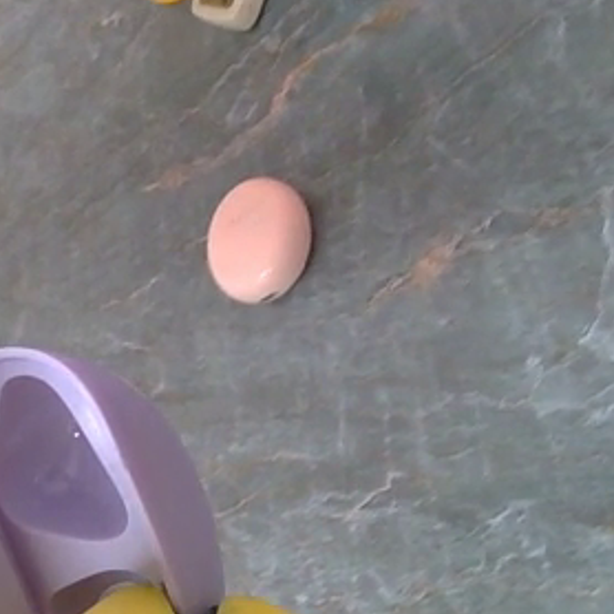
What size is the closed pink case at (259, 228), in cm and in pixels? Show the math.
Physical span: about 4.9 cm
Endpoints: (259, 177), (259, 303)
Span in the image = 303 - 177 = 126 px
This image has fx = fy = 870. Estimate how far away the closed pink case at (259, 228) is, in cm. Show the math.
Distance = focal length * physical span / span in the image = 870 * 4.9 / 126 = 33.8 cm
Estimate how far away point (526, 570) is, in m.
0.249
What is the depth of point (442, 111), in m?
0.295
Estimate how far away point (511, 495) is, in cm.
25.6
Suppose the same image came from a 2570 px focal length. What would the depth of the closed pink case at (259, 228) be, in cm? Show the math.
Distance = focal length * physical span / span in the image = 2570 * 4.9 / 126 = 99.9 cm
